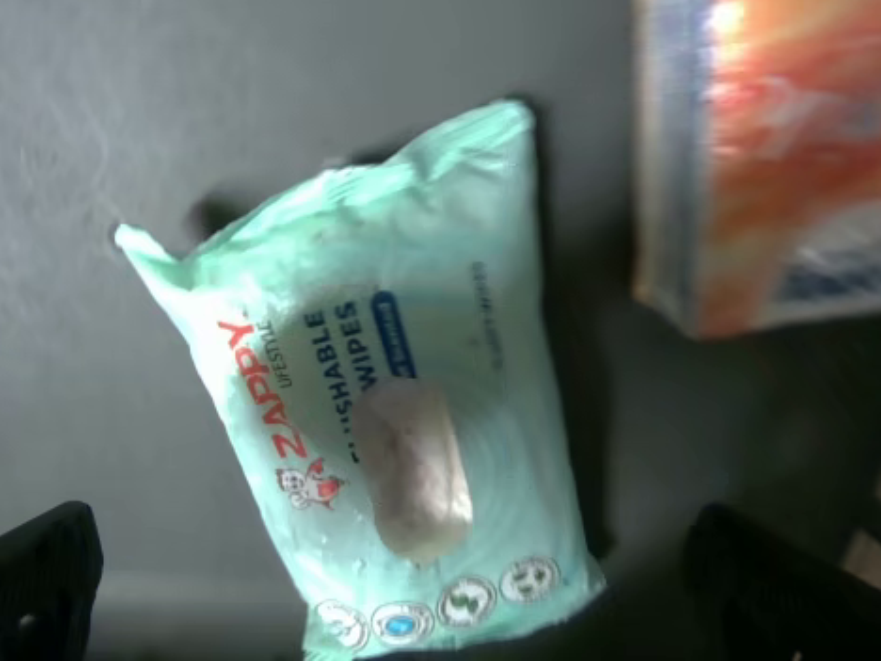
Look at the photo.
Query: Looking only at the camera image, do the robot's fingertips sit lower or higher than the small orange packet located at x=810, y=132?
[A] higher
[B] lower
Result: B
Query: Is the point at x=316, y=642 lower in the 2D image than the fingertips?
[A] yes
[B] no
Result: A
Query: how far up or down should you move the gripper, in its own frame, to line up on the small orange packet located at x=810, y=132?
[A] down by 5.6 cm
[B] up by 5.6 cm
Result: B
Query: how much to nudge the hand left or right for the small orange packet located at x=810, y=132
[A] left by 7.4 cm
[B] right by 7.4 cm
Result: B
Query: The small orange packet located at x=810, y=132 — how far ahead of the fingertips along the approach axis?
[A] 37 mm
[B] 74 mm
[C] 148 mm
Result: A
